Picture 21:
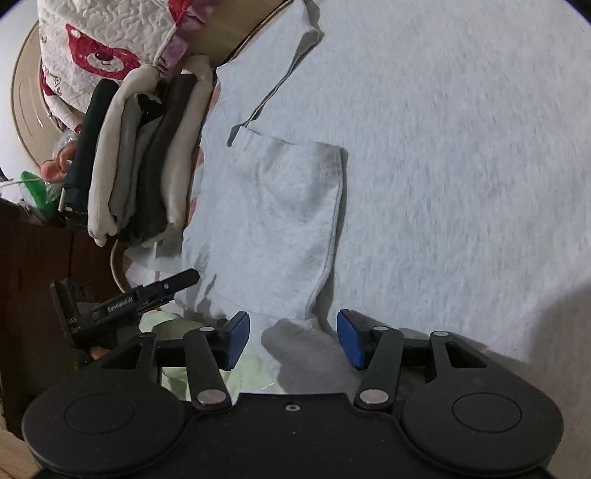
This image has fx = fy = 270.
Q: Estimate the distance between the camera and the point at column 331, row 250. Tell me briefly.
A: 0.176 metres.
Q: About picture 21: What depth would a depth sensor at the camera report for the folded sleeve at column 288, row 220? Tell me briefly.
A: It's 0.217 metres away.
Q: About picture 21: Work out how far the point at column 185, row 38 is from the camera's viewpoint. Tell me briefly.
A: Estimated at 0.392 metres.
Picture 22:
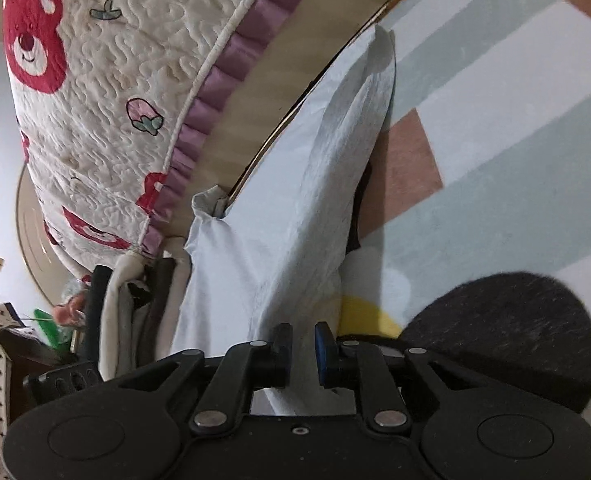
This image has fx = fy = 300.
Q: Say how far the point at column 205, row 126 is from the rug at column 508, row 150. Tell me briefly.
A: Looks like 0.422 metres.
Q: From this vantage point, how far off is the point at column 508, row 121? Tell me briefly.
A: That's 0.115 metres.
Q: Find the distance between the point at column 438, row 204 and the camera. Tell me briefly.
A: Looks like 0.147 metres.
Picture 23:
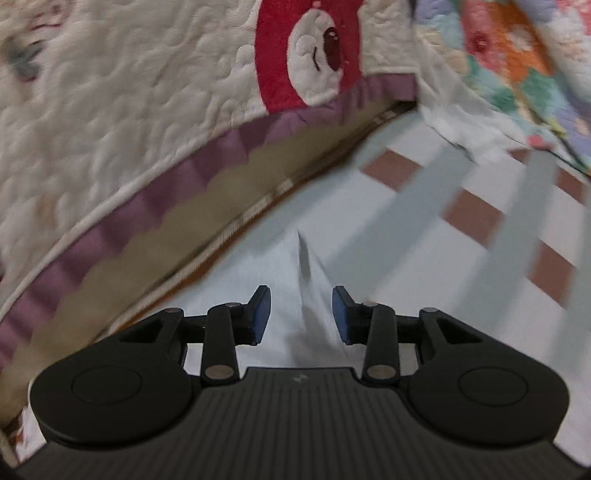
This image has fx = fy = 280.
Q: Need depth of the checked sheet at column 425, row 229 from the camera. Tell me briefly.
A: That's 0.303 metres.
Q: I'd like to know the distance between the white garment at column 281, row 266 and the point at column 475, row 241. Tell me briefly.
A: Roughly 0.232 metres.
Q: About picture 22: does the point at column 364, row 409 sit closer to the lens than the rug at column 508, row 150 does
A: Yep
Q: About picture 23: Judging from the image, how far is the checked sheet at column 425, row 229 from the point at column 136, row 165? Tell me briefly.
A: 0.313 metres
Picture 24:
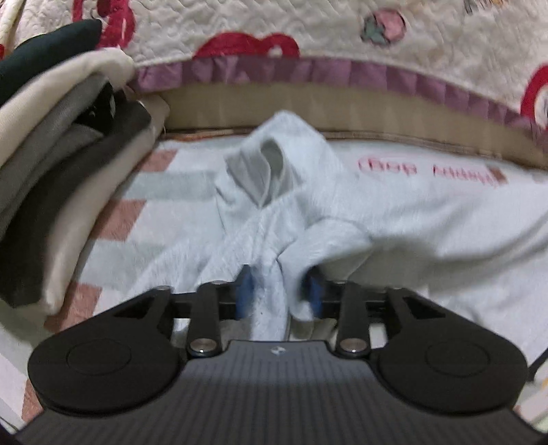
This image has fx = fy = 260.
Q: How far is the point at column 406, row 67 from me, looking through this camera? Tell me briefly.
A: Close to 0.333 metres.
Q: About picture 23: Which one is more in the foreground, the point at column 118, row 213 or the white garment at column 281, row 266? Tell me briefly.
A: The point at column 118, row 213 is closer.
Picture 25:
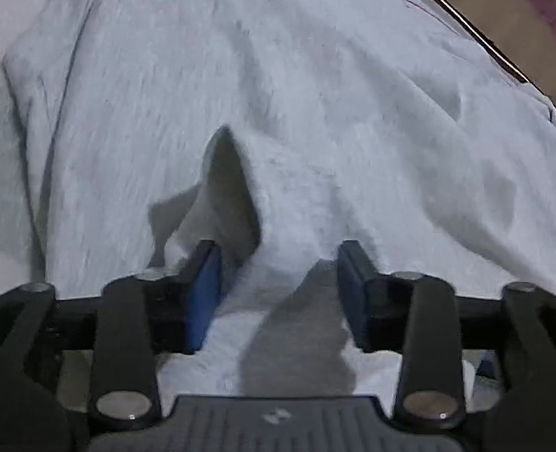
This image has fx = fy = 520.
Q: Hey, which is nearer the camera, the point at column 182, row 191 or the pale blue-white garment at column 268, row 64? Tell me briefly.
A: That would be the point at column 182, row 191.
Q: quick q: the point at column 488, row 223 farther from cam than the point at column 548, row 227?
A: Nope
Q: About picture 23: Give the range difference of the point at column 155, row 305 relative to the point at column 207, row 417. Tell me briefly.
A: About 0.254 metres further away.
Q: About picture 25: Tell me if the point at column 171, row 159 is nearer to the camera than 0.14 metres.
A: Nope
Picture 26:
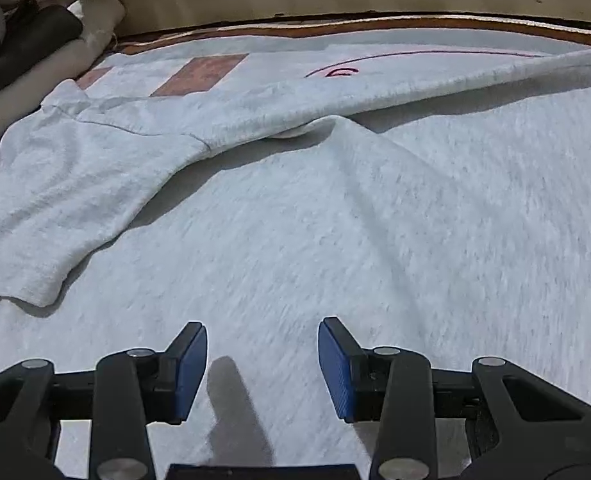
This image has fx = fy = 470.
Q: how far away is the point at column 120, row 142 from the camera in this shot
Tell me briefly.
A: Maybe 0.307 metres.
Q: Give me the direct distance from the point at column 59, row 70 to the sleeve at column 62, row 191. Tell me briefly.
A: My estimate is 0.305 metres.
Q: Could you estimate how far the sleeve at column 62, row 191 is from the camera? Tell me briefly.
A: I'd say 0.270 metres.
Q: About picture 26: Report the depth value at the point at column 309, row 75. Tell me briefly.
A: Depth: 0.322 metres.
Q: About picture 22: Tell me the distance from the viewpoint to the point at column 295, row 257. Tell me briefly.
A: Approximately 0.154 metres.
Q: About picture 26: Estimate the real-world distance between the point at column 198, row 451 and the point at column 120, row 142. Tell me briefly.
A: About 0.227 metres, straight-line.
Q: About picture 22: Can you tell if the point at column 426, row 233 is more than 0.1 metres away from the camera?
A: Yep
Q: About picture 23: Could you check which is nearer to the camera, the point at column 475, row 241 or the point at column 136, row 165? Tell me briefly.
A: The point at column 136, row 165 is in front.
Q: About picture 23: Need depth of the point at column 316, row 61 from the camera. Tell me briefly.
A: Depth: 0.239 metres.
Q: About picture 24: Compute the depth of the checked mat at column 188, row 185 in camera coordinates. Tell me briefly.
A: Depth: 0.324 metres.
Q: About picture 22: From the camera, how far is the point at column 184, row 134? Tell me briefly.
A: 0.449 metres.
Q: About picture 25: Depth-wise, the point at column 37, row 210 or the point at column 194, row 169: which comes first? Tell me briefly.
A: It's the point at column 37, row 210.
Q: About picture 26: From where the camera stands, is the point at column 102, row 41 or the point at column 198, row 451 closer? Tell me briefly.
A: The closer one is the point at column 198, row 451.
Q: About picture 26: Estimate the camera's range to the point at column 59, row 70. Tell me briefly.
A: 0.487 metres from the camera.
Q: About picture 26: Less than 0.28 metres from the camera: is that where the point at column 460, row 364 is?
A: Yep
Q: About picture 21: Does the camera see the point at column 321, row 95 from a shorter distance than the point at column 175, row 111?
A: Yep
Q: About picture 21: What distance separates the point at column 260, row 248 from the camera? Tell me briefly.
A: The point at column 260, row 248 sits about 0.245 metres away.
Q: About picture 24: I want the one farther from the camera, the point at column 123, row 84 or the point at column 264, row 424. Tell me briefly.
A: I think the point at column 123, row 84.
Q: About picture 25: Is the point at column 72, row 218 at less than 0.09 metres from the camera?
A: Nope
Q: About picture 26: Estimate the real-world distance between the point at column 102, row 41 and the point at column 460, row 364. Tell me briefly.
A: Just about 0.556 metres.
